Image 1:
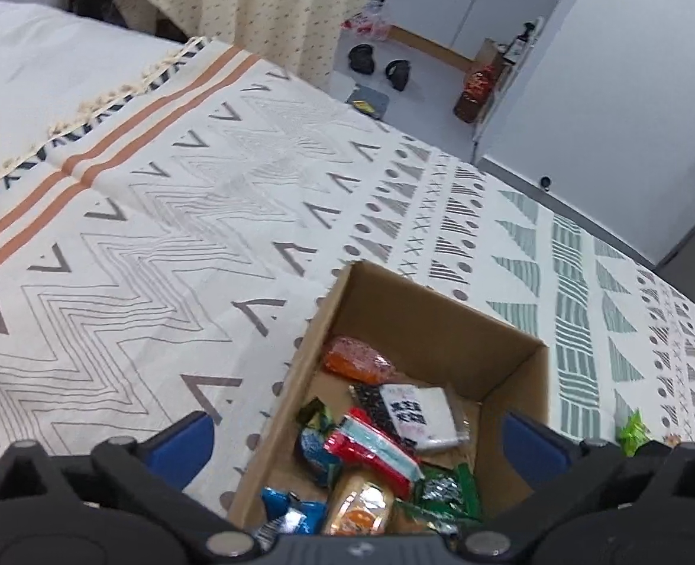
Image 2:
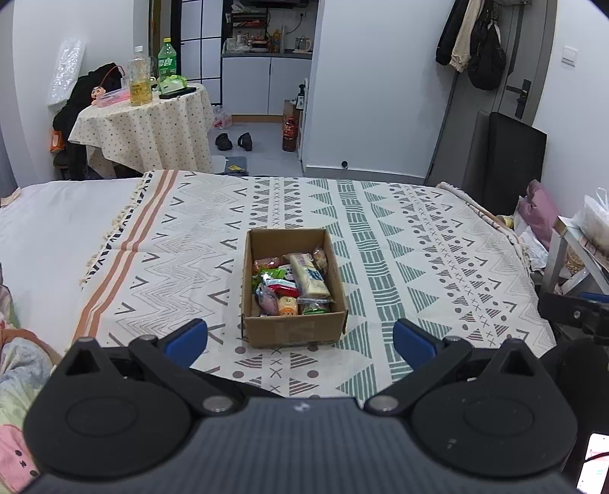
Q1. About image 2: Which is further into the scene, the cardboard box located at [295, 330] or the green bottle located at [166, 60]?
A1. the green bottle

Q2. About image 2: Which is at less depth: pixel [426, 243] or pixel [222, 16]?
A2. pixel [426, 243]

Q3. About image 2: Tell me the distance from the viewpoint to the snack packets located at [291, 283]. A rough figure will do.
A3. 0.50 m

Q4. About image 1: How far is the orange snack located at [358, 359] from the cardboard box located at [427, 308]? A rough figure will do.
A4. 0.07 m

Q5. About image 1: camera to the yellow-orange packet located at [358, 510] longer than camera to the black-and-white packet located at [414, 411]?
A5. no

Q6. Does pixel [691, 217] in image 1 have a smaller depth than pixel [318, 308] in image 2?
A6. no

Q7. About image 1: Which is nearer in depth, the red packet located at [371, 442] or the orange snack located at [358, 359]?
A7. the red packet

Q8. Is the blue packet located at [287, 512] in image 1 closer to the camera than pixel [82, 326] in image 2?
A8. yes

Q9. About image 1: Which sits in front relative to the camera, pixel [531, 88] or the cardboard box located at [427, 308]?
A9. the cardboard box located at [427, 308]

